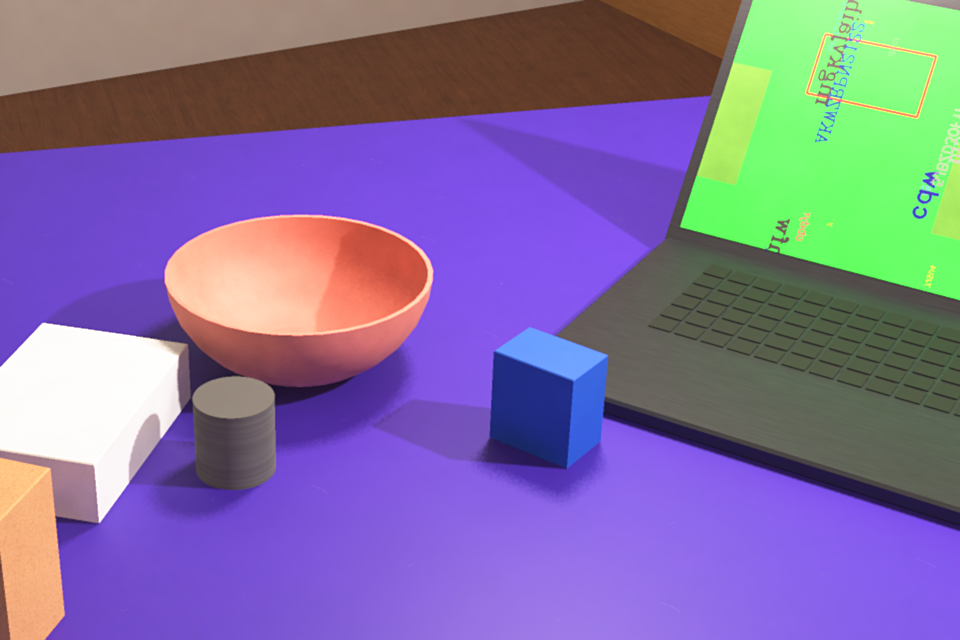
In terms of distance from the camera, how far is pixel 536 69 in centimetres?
400.8

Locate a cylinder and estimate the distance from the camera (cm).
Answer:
(234, 432), 95.4 cm

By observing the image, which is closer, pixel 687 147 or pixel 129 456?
pixel 129 456

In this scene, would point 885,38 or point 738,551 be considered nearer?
point 738,551

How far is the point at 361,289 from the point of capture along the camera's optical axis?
1149mm

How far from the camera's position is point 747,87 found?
1.263m

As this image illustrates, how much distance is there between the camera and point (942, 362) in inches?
43.74

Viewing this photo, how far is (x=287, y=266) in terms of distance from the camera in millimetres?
1157

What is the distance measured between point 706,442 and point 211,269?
1.147 ft

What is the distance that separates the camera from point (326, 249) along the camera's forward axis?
1.159m

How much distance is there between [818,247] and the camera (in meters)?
1.221

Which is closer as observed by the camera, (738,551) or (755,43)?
(738,551)

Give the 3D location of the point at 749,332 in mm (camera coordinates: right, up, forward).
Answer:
(181, -8, 1137)

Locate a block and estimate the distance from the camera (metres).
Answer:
[548,396], 0.991 metres

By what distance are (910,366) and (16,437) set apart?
22.26 inches

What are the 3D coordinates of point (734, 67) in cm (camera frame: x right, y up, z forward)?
(19.1, 19.0, 127.0)

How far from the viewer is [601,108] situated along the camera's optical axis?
1.531 metres

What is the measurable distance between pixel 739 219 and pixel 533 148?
0.253 metres

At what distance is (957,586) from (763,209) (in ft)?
1.307
